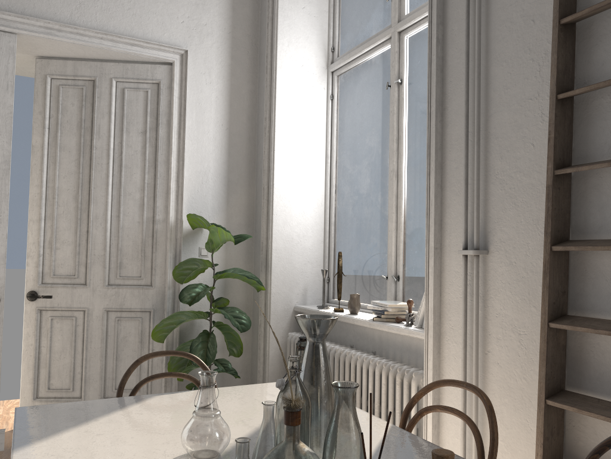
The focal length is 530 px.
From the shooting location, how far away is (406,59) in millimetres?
3516

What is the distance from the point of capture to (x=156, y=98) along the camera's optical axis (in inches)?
163

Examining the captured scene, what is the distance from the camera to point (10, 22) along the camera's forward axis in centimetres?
362

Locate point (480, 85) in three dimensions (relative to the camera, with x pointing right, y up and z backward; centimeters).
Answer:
(73, 62, -220)

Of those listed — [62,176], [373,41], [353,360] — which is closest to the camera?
[353,360]

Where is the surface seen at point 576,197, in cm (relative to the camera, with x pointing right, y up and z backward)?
(93, 13, -182)

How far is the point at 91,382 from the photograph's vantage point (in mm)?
3992

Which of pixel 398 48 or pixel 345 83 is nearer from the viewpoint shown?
pixel 398 48

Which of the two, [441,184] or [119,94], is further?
[119,94]

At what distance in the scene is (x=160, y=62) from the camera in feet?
13.6

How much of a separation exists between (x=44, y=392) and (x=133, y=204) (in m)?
1.56

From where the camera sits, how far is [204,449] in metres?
1.37

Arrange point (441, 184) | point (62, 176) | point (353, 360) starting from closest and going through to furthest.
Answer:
point (441, 184), point (353, 360), point (62, 176)

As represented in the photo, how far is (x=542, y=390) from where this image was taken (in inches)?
70.1

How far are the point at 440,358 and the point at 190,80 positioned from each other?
2962 millimetres

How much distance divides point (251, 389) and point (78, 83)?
121 inches

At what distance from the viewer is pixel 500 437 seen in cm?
207

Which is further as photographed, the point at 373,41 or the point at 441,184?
the point at 373,41

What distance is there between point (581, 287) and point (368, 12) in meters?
2.86

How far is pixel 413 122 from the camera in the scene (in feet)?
11.2

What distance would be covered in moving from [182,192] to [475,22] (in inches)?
101

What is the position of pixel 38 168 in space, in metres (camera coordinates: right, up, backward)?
(-2.03, 0.50, -4.03)

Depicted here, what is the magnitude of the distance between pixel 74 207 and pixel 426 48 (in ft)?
9.22
